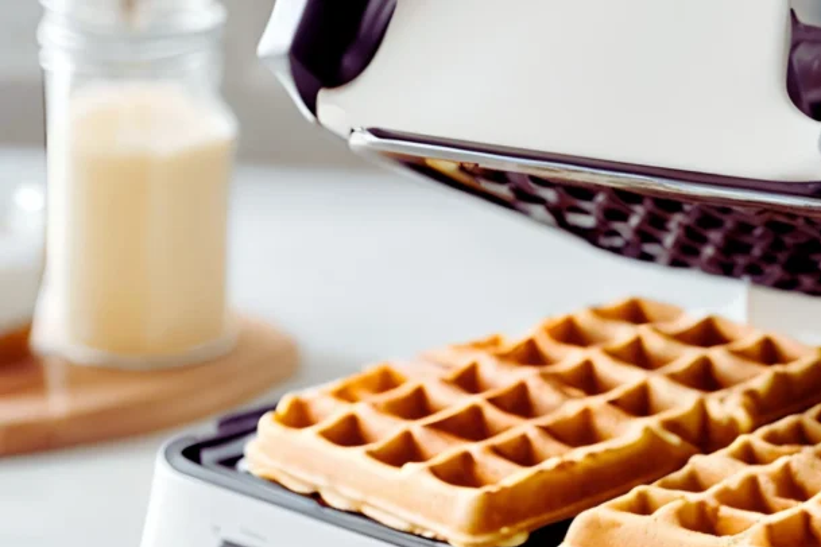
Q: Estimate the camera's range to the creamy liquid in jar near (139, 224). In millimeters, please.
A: 1013 mm
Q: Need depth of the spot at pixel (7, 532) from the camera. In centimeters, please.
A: 88.7 cm
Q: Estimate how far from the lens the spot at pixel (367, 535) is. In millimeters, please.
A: 722 mm
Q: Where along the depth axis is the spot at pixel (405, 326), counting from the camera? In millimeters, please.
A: 1134 mm
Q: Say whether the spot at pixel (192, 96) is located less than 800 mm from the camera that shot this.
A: No
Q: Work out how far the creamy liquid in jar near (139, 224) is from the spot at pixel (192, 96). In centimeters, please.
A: 5.7 cm
